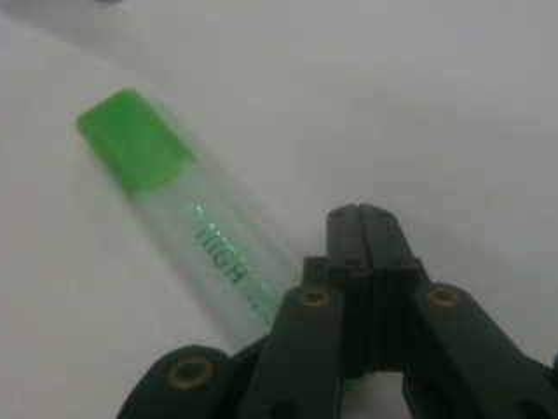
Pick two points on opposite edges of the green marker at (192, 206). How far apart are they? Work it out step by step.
Physical size ≈ 2.5 cm
Opposite edges: (158, 235), (219, 185)
Apparent size = √((219 - 158)² + (235 - 185)²) = 79 px
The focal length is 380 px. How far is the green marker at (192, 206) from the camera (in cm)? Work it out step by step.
Distance from the camera = focal length · physical size / apparent size = 380 · 2.5 / 79 = 12.0 cm
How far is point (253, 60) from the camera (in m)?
0.151
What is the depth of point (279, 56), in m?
0.152
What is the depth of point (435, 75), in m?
0.146
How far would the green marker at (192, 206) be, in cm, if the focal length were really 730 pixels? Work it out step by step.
Distance from the camera = focal length · physical size / apparent size = 730 · 2.5 / 79 = 23.1 cm
